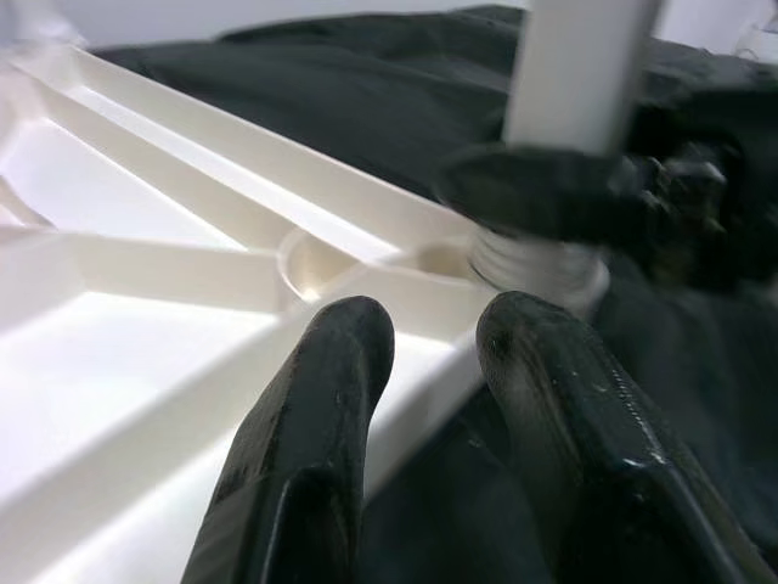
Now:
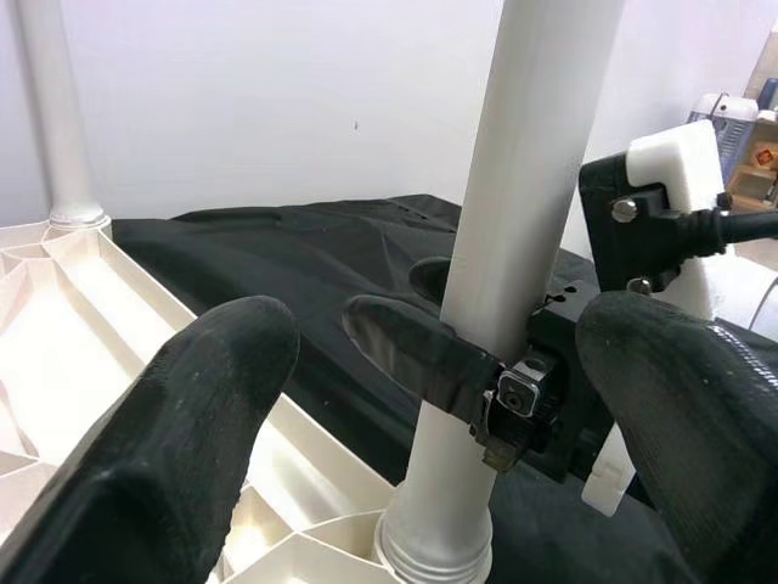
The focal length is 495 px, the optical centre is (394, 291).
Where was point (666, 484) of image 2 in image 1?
on the gripper
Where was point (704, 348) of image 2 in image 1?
on the gripper
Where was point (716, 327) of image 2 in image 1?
on the gripper
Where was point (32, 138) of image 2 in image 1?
out of view
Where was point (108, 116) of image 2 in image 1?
out of view
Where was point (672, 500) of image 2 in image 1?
on the gripper
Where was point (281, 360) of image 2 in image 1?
on the gripper
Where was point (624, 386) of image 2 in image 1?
on the gripper
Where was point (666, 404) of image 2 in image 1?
on the gripper
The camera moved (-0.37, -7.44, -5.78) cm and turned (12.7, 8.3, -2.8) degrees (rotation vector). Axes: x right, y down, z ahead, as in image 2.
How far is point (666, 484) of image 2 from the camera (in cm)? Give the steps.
Match in image 1: it moves with the camera, so can't triangulate
Estimated depth ≈ 7.2 cm
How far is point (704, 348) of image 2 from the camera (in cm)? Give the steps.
Match in image 1: it moves with the camera, so can't triangulate
Estimated depth ≈ 7.0 cm
